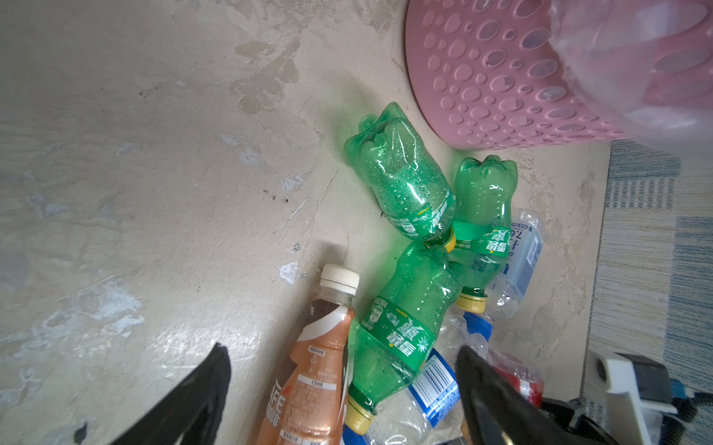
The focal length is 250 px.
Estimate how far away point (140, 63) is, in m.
0.158
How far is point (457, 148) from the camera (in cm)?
30.1
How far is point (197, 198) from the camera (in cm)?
17.6
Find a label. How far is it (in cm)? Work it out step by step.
Pixel: (392, 326)
Opposite edges: (385, 347), (412, 317)
Span in the image = √((412 - 385)² + (347 - 317)²) = 40 px
Actual span ≈ 3.2 cm
Depth = focal length · actual span / span in the image = 250 · 3.2 / 40 = 20.0 cm
